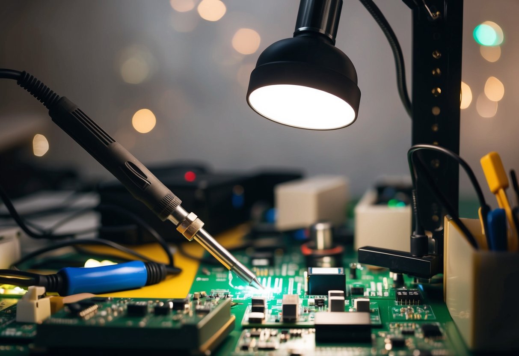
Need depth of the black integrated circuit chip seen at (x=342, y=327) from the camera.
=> 46.2 cm
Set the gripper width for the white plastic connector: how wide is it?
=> 2.2 cm
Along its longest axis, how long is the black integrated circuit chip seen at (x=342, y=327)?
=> 3.6 cm
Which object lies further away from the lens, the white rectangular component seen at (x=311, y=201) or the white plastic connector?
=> the white rectangular component
